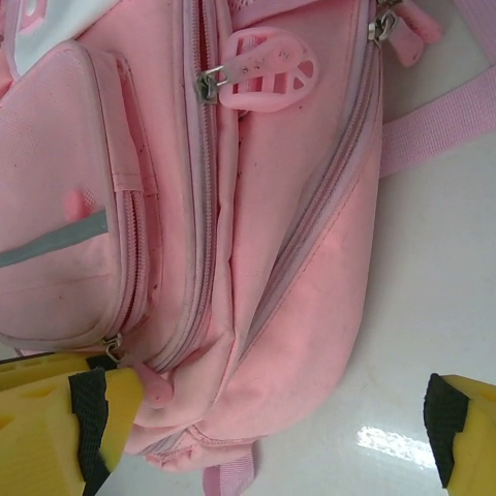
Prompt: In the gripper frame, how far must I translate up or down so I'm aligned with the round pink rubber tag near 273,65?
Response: up by 6.5 cm

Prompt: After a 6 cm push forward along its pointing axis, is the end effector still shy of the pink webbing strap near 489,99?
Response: yes

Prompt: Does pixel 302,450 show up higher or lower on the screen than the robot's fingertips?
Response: lower

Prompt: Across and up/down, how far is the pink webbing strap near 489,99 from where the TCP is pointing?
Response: right by 10.1 cm, then up by 5.0 cm

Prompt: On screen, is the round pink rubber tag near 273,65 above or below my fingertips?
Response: above

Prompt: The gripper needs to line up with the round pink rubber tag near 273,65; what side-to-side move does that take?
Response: right by 0.3 cm

